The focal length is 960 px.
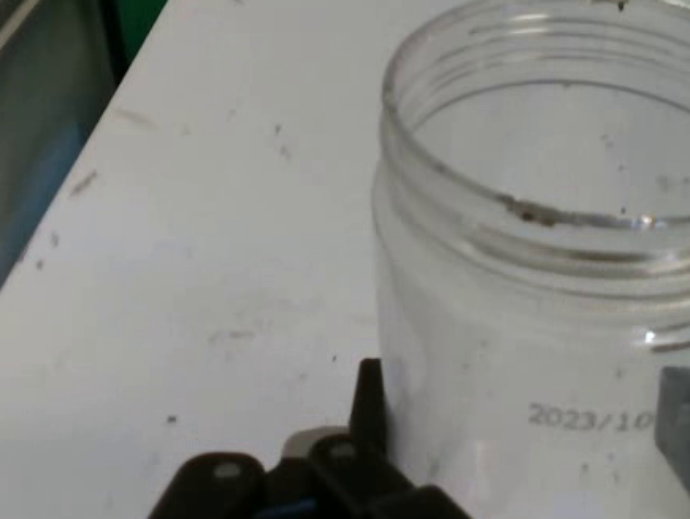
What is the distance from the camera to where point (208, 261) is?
420mm

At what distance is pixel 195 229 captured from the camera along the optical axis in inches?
17.11

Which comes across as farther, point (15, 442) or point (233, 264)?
point (233, 264)

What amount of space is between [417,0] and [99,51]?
0.532 metres

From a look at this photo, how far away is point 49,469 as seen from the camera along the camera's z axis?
0.346m

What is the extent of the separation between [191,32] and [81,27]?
45.7 cm

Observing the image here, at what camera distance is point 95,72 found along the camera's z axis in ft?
3.305

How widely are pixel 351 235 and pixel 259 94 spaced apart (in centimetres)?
11.8

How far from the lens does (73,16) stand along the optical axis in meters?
0.932

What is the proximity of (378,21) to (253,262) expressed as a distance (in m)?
0.207

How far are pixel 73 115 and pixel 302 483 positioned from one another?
34.86 inches

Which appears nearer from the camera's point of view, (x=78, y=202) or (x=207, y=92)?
(x=78, y=202)

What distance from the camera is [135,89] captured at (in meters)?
0.509

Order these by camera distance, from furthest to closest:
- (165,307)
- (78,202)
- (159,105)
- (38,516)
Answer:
(159,105)
(78,202)
(165,307)
(38,516)

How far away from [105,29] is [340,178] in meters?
0.598

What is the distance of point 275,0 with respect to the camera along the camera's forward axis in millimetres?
575

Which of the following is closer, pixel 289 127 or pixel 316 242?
pixel 316 242

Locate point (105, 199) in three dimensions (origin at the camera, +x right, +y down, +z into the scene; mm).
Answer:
(-111, -28, 448)

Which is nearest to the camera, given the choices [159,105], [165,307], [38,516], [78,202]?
[38,516]

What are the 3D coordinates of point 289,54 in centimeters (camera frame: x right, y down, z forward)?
(-3.1, -11.5, 53.5)

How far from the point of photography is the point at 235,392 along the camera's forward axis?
1.214ft

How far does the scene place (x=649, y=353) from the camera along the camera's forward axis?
13.8 centimetres

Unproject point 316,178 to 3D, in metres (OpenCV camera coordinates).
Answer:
(-0.014, -0.039, 0.460)
